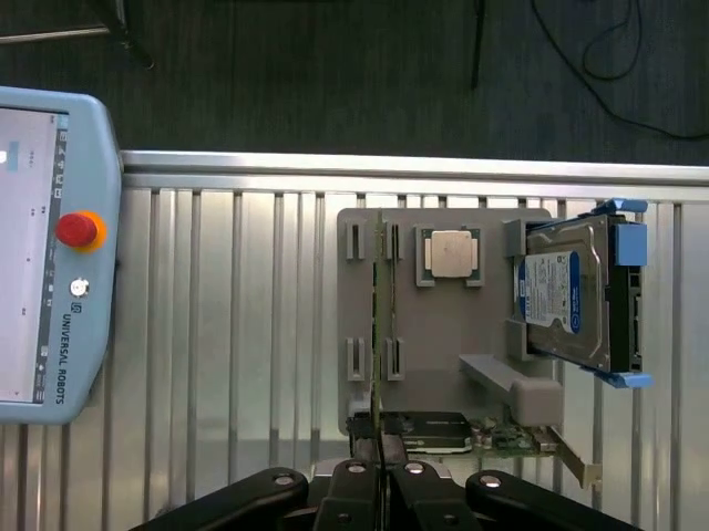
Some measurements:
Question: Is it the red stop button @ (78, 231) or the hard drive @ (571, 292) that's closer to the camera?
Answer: The hard drive

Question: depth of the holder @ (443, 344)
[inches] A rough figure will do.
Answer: 16 in

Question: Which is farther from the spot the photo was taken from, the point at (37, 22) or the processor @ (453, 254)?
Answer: The point at (37, 22)

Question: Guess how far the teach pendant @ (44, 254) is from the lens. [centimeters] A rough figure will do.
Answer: 38 cm

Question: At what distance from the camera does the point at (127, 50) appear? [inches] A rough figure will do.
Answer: 45 in

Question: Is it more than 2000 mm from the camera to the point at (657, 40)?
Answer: No

